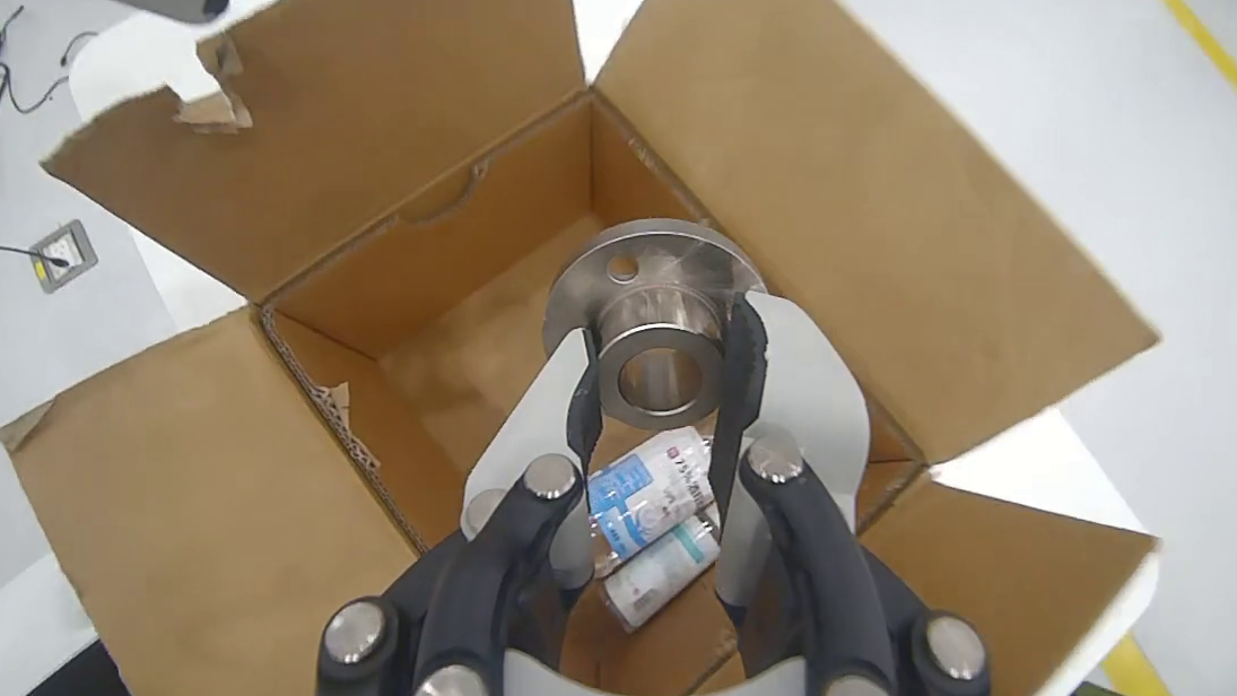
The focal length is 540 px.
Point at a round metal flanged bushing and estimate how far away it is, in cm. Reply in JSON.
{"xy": [655, 286], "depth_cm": 12.2}
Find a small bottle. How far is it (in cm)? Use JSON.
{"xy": [655, 485], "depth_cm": 36.6}
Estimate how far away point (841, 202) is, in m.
0.278
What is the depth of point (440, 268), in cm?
38.1
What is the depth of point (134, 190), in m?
0.201
